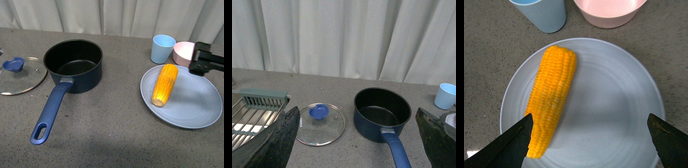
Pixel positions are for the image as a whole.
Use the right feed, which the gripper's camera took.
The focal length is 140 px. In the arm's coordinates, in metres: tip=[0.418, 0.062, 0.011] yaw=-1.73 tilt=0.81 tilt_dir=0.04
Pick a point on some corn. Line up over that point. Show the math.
Corn: at (552, 98)
Where the gripper would land: (595, 120)
Gap right in the image ≈ -0.051 m
Gap up in the image ≈ 0.025 m
Image right, in the arm's axes = (cos(yaw), sin(yaw)) = (cos(-1.73), sin(-1.73)) = (-0.159, -0.987)
Image up, in the arm's axes = (-sin(yaw), cos(yaw)) = (0.987, -0.159)
Move = gap right * image right + gap up * image up = -0.051 * (-0.159, -0.987) + 0.025 * (0.987, -0.159) = (0.033, 0.046) m
Goal = tip + move = (0.418, 0.062) + (0.033, 0.046) = (0.451, 0.108) m
Distance to move = sqrt(0.033^2 + 0.046^2) = 0.057 m
Lined up already (within 0.02 m)? 0.057 >= 0.02, so no
